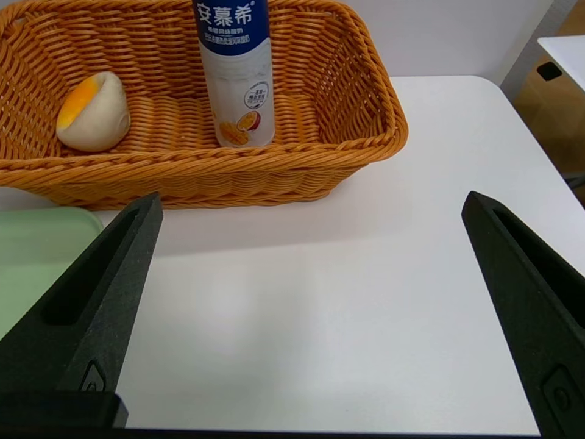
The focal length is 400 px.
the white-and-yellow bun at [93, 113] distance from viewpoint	31 cm
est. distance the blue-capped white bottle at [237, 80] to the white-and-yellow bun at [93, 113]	12 cm
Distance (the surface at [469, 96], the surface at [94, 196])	41 cm
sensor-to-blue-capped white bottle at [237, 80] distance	28 cm
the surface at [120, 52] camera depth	36 cm
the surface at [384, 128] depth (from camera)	28 cm
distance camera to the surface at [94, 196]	29 cm
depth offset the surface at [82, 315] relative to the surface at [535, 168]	-33 cm
